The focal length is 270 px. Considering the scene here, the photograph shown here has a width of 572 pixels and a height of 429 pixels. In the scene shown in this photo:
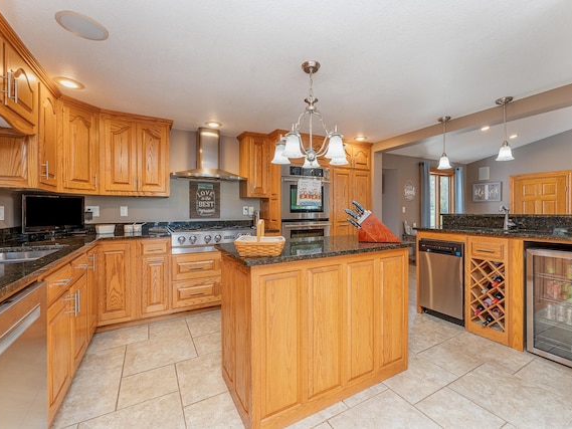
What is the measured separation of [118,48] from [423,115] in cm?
300

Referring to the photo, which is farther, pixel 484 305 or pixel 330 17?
pixel 484 305

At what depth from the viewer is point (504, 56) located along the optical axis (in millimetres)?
1884

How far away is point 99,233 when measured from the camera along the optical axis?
3115mm

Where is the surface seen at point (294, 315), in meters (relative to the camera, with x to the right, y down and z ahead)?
(0.05, 0.56, 1.51)

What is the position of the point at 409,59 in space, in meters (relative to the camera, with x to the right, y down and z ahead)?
(0.91, -1.13, 1.95)

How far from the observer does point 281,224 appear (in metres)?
3.72

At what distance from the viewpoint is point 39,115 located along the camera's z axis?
2.19 metres

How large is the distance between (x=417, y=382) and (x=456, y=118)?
9.62ft

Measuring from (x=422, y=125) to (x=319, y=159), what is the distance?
1435mm

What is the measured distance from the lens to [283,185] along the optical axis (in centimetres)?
371

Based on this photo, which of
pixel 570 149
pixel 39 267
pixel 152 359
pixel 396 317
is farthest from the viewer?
pixel 570 149

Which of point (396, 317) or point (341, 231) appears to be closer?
point (396, 317)

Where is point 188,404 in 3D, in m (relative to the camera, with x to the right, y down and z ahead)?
(-0.60, 1.18, 1.71)

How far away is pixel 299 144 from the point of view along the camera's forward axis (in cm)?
187

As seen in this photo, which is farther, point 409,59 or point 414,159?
point 414,159

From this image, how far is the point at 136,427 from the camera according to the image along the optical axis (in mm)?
1545

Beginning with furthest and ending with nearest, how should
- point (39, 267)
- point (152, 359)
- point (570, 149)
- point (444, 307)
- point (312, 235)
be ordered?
1. point (570, 149)
2. point (312, 235)
3. point (444, 307)
4. point (152, 359)
5. point (39, 267)

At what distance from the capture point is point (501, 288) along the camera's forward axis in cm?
235

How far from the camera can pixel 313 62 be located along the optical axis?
1965 millimetres

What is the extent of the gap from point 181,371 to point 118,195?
6.90 feet

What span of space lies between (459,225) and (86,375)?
3869 millimetres

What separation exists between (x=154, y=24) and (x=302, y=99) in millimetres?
1422
